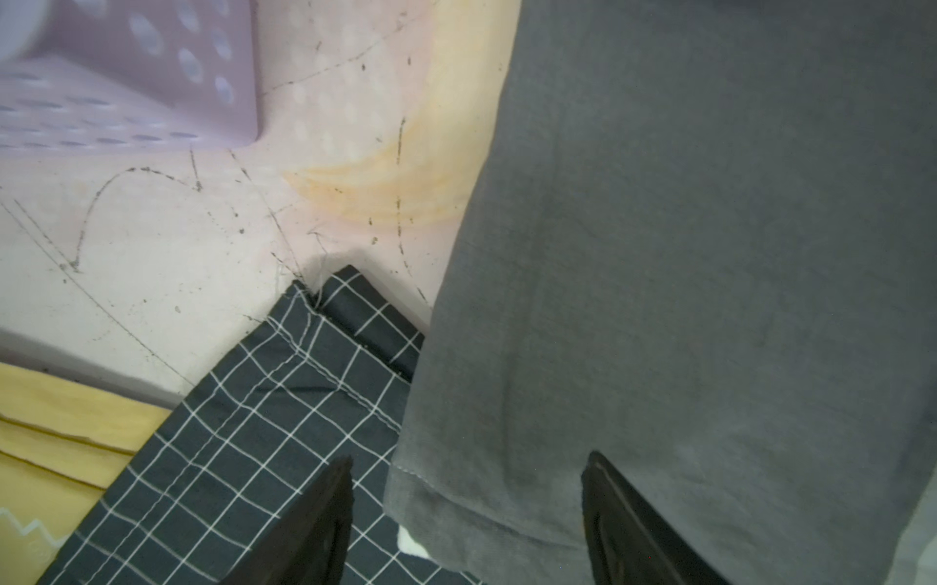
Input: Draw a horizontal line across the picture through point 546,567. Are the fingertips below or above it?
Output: above
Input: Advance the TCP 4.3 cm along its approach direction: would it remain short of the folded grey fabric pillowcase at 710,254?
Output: yes
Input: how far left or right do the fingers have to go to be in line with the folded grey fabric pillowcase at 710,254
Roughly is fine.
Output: right by 0.09 m
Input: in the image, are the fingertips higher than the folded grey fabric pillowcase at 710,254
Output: no
